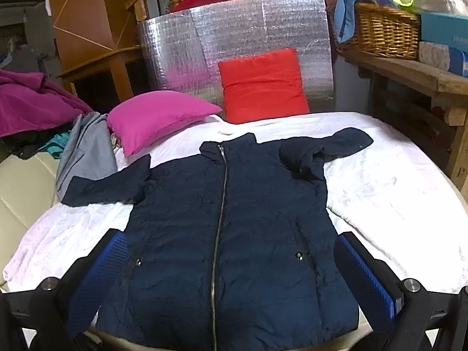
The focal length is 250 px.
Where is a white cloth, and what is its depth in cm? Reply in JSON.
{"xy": [394, 196], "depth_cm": 48.6}
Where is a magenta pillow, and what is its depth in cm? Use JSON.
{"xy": [160, 120], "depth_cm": 86.7}
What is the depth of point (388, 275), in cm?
7.1
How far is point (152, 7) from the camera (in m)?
1.271
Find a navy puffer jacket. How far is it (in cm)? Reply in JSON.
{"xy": [228, 229], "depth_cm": 49.5}
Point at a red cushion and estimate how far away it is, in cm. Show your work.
Position in the image: (263, 85)
Opposite edges: (222, 91), (301, 80)
Span in pixels = √((301 − 222)² + (91 − 80)²) = 80 px
Real span ≈ 39.0 cm
Distance from the camera = focal length × real span ÷ span in pixels = 250 × 39.0 ÷ 80 = 121.9 cm
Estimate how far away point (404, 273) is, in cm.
31.3
